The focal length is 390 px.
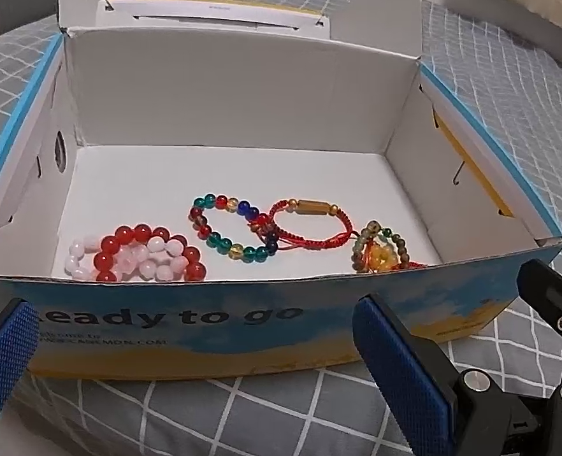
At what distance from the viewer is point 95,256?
23.3cm

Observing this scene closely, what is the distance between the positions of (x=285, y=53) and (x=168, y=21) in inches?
9.94

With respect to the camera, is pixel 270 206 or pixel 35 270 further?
pixel 270 206

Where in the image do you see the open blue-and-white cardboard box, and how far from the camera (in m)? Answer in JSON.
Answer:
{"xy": [261, 325], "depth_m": 0.171}

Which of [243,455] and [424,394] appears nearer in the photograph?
[424,394]

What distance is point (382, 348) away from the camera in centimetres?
9.9

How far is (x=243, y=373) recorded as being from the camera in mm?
223

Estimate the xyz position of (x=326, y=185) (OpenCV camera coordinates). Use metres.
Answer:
(0.043, -0.040, 0.367)

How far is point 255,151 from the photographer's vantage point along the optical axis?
1.233 ft

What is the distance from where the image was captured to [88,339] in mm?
157

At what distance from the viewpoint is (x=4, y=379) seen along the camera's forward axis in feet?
0.25

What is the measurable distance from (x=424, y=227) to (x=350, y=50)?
0.18 metres

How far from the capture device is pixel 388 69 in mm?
346

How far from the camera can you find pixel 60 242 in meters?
0.26

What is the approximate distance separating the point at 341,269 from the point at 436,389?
0.23 meters

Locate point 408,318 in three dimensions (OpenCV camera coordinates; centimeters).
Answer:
(7.3, 5.1, 20.8)

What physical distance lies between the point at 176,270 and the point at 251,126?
16.7 cm

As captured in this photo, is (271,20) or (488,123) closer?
(271,20)
